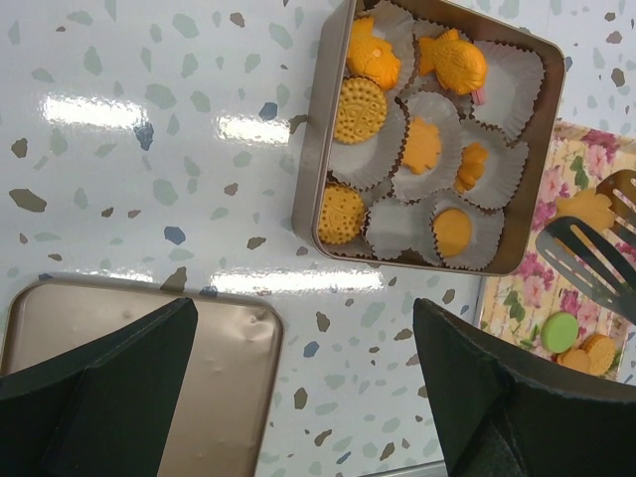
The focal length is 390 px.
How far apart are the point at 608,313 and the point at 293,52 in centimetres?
44.1

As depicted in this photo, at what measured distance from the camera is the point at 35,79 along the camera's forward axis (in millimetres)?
240

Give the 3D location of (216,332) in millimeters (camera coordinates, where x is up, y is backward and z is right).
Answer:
(-70, -301, -84)

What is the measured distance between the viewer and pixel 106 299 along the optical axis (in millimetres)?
272

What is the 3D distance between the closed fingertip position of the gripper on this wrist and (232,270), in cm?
16.3

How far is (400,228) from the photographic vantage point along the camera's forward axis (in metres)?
0.328

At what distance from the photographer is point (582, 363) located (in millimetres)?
413

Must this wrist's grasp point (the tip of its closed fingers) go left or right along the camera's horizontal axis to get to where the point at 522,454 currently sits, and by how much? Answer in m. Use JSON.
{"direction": "right", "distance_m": 0.044}

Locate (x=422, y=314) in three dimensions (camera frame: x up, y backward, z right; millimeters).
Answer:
(-25, -135, 34)

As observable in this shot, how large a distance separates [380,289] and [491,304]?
123 mm

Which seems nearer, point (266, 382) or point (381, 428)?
point (266, 382)

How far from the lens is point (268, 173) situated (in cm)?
29.5

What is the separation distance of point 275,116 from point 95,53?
123 millimetres

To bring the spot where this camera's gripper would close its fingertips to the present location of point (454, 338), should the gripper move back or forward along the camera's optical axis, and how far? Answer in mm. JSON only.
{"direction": "back", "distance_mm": 46}

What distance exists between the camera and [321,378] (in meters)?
0.339

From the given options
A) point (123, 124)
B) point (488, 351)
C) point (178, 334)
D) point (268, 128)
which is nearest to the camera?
point (488, 351)

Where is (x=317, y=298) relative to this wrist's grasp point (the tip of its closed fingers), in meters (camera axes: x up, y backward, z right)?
(-0.023, -0.177, 0.002)

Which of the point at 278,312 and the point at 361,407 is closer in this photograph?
the point at 278,312

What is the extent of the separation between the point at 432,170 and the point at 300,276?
0.141 meters

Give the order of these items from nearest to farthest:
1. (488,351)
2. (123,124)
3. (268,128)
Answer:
(488,351) < (123,124) < (268,128)

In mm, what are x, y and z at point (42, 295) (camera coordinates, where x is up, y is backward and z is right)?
(-37, -259, -191)

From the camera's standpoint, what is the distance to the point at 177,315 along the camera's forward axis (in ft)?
0.421

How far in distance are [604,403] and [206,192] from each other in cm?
27.0

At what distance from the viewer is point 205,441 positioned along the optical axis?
31.3 cm

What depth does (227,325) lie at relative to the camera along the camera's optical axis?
302mm

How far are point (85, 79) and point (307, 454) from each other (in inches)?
13.51
